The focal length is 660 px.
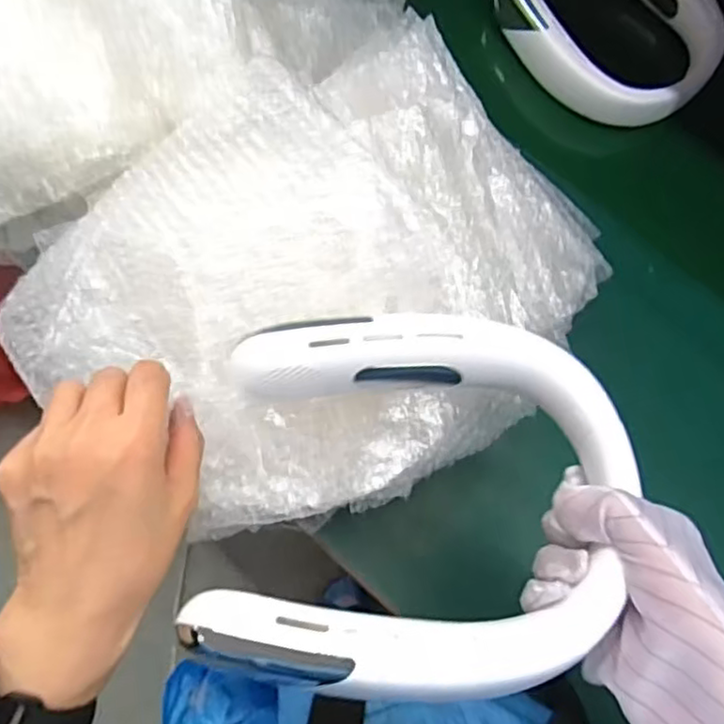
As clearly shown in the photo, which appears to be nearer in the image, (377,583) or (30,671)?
(30,671)

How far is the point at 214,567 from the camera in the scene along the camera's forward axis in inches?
48.64

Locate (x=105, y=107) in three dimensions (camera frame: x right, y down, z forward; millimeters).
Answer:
(-180, -179, 468)

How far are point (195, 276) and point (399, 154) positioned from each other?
0.486 feet

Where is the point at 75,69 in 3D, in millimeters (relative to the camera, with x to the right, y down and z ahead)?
(-199, -203, 463)

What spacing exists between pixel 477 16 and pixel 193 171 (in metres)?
0.447

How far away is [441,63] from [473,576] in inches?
14.89

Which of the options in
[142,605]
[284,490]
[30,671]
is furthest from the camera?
[284,490]

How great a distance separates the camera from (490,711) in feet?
1.165

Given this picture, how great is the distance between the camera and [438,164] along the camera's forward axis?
42.1 cm

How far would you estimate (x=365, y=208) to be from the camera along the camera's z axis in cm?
39.1

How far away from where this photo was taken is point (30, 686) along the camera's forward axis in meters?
0.253

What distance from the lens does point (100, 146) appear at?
0.480 m

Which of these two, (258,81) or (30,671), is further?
(258,81)

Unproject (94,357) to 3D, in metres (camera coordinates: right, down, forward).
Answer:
(-0.151, -0.003, 0.376)

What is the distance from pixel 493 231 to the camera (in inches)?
17.50

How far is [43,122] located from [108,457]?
304 millimetres

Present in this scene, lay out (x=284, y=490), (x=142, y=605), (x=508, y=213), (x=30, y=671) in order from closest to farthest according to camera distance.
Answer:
1. (x=30, y=671)
2. (x=142, y=605)
3. (x=284, y=490)
4. (x=508, y=213)

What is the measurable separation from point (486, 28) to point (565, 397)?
0.535 meters

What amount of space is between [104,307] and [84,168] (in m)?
0.144

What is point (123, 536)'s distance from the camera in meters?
0.281

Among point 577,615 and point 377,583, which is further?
point 377,583

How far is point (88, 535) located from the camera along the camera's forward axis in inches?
10.91
